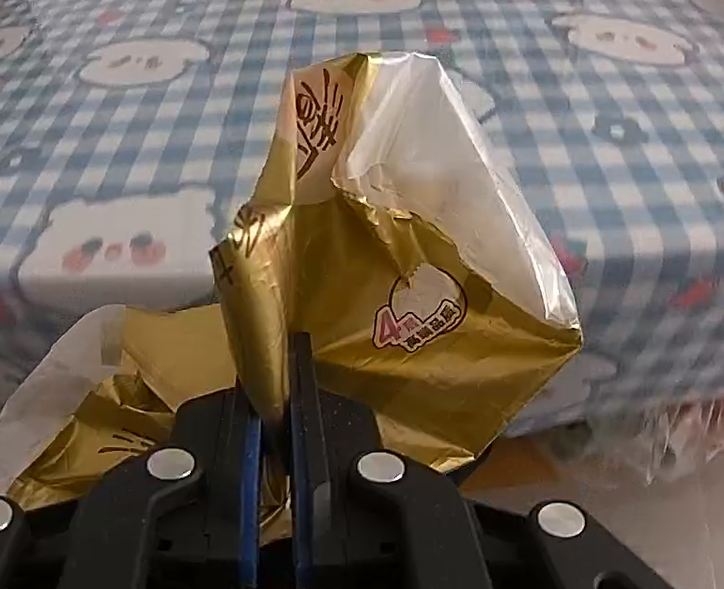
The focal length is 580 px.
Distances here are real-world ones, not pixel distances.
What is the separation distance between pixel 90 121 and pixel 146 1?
19.3 centimetres

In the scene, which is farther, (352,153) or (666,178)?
(666,178)

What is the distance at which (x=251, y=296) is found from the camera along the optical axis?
9.5 centimetres

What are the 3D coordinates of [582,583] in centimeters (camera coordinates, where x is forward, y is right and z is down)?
(6.1, 2.8, 3.6)

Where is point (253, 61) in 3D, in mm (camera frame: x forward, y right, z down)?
(343, -68, -148)

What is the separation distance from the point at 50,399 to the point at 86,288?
13.0 cm

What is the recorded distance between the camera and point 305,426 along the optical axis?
9.2 cm

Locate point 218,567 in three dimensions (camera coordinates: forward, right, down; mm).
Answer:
(67, -17, 36)

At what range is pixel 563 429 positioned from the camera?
45.5 cm

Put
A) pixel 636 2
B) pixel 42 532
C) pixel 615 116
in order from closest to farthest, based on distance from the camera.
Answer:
1. pixel 42 532
2. pixel 615 116
3. pixel 636 2

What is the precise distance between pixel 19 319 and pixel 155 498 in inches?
9.16

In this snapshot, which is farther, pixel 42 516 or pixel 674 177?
pixel 674 177

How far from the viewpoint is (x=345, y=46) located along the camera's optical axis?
34.8cm

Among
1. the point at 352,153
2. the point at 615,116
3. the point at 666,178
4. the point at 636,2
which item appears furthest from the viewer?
the point at 636,2

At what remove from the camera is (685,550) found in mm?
566

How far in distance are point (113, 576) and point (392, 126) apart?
0.094m

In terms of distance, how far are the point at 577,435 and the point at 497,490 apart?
0.084m

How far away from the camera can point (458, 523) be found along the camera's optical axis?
71 millimetres

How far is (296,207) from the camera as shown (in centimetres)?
11.1

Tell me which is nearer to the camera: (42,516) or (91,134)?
(42,516)

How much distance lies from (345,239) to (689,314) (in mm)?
225

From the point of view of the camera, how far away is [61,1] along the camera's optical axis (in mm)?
462

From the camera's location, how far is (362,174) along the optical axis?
0.366 feet
